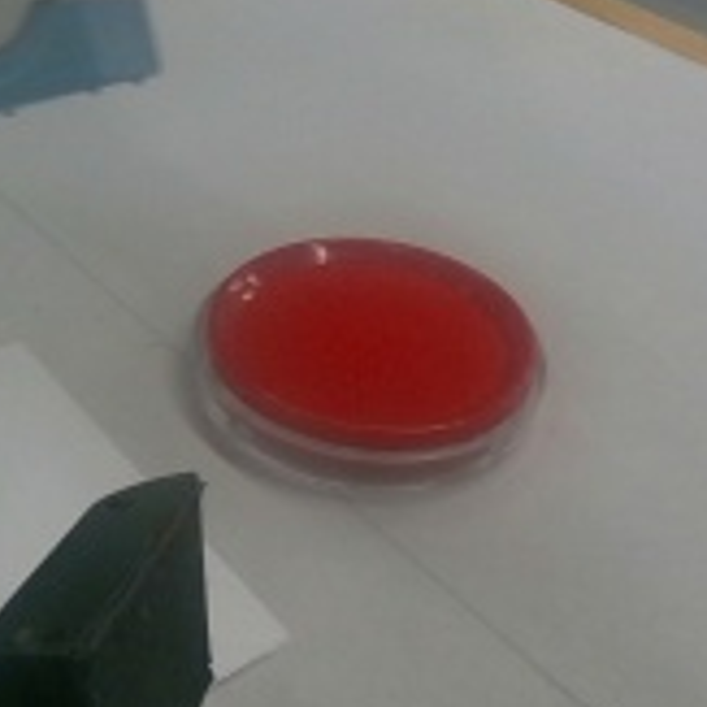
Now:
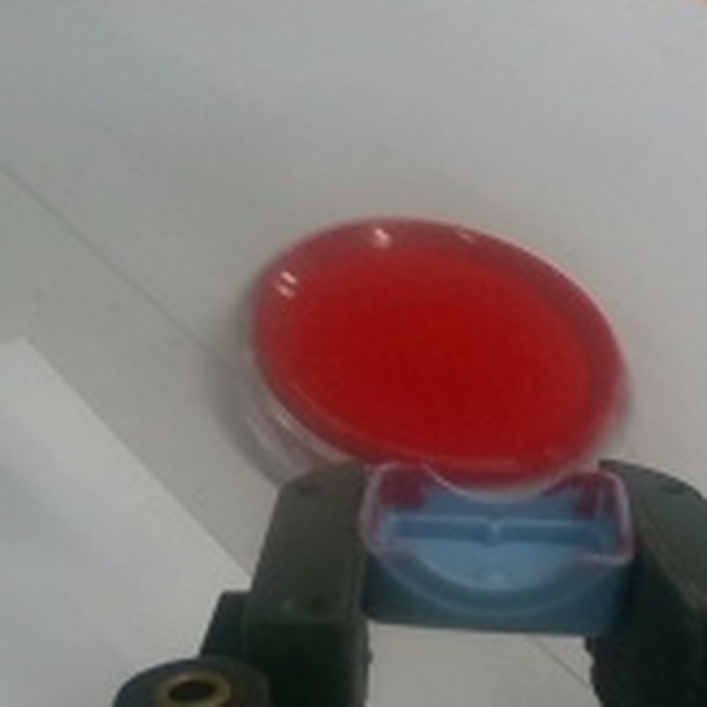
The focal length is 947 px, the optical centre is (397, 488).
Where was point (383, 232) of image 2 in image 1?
[332, 249]
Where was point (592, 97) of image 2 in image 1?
[554, 141]
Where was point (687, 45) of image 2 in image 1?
[653, 94]
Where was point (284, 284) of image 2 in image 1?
[240, 293]
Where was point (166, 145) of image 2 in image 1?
[160, 189]
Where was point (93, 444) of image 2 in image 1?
[69, 423]
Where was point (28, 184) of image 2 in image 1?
[37, 222]
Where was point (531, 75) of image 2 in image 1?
[499, 124]
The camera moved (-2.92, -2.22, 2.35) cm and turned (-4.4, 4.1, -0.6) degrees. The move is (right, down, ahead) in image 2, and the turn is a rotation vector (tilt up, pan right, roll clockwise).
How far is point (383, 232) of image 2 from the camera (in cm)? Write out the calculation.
In image 1: (332, 249)
Lens distortion: small
With the camera's turn undone = (332, 249) rotated by (4.4, -4.1, 0.6) degrees = (264, 167)
Shift in x = 264 − 383 = -119 px
Pixels from centre = 264 − 397 = -133 px
Depth = (focal length × move right − pixels from centre × move ahead) ÷ shift = (947 × (-2.92) − (-133) × 2.35) ÷ (-119) = (-2765.24 − (-312.55)) ÷ (-119) = -2452.69 ÷ (-119) = 20.6 cm
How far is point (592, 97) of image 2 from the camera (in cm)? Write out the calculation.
In image 1: (554, 141)
Lens distortion: small
With the camera's turn undone = (554, 141) rotated by (4.4, -4.1, 0.6) degrees = (493, 61)
Shift in x = 493 − 592 = -99 px
Pixels from centre = 493 − 397 = 96 px
Depth = (focal length × move right − pixels from centre × move ahead) ÷ shift = (947 × (-2.92) − 96 × 2.35) ÷ (-99) = (-2765.24 − 225.6) ÷ (-99) = -2990.84 ÷ (-99) = 30.2 cm
